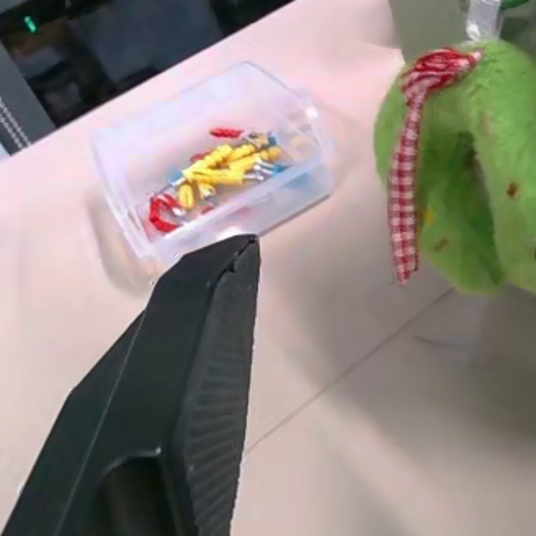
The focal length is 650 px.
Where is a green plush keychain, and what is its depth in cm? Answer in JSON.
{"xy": [484, 139], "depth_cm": 13.3}
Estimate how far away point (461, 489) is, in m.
0.178
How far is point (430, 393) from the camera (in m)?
0.211
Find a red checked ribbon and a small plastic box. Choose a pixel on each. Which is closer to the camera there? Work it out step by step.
Red checked ribbon: at (440, 67), depth ≈ 13.8 cm
Small plastic box: at (142, 152), depth ≈ 41.3 cm
Depths: 13.8 < 41.3
Closer: red checked ribbon
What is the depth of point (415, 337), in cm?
23.3
